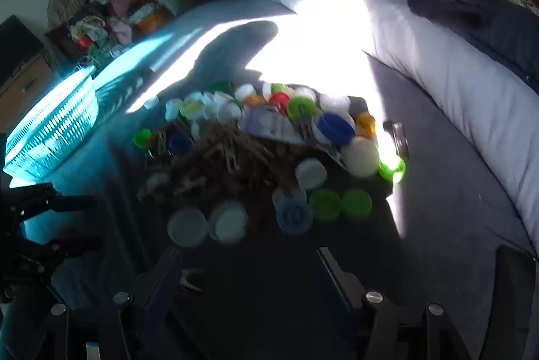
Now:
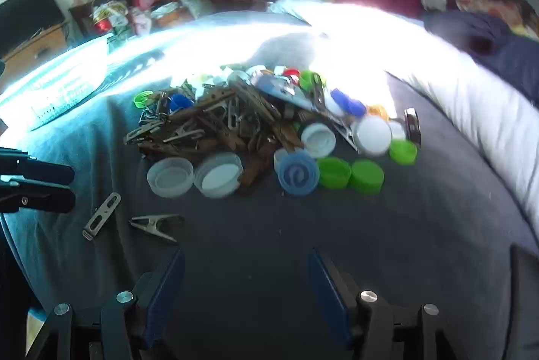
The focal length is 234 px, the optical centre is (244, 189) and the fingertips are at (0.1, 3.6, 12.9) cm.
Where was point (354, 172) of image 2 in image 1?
[344, 205]
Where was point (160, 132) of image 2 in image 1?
[168, 185]
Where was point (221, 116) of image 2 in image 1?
[220, 159]
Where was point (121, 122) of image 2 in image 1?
[128, 169]
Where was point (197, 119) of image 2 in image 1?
[198, 167]
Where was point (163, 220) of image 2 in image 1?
[191, 273]
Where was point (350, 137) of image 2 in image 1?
[340, 160]
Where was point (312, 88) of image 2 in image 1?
[300, 120]
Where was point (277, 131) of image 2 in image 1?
[272, 172]
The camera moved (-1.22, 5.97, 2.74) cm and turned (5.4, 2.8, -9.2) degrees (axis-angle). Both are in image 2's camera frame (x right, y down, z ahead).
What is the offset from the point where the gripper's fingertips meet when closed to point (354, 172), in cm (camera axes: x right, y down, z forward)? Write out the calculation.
Same point in image 1: (344, 205)
Lens distortion: small
Corrected for the turn = (344, 205) rotated by (-5.4, -2.8, 9.2) degrees = (327, 242)
Shift in y = 242 − 172 = 70 px
Pixels from centre = 242 − 189 = 53 px
Depth = (focal length × move down − pixels from centre × move ahead) / shift = (234 × 5.97 − 53 × 2.74) / 70 = (1396.98 − 145.22) / 70 = 1251.76 / 70 = 17.9 cm
Right of the camera ≈ 9.1 cm
Down from the camera ≈ -1.4 cm
Offset = (right, down, depth) − fingertips = (9.1, -1.4, 17.9) − (0.1, 3.6, 12.9) = (9.0, -5.0, 5.0) cm
If I closed now, would that point be between the fingertips? no
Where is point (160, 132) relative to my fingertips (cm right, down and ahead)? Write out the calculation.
Same point in image 1: (168, 185)
Lens distortion: small
Corrected for the turn = (168, 185) rotated by (-5.4, -2.8, 9.2) degrees = (155, 194)
Shift in y = 194 − 132 = 62 px
Pixels from centre = 194 − 189 = 5 px
Depth = (focal length × move down − pixels from centre × move ahead) / shift = (234 × 5.97 − 5 × 2.74) / 62 = (1396.98 − 13.7) / 62 = 1383.28 / 62 = 22.3 cm
Right of the camera ≈ -8.7 cm
Down from the camera ≈ -5.9 cm
Offset = (right, down, depth) − fingertips = (-8.7, -5.9, 22.3) − (0.1, 3.6, 12.9) = (-8.8, -9.5, 9.4) cm
If I closed now, would that point be between the fingertips? no
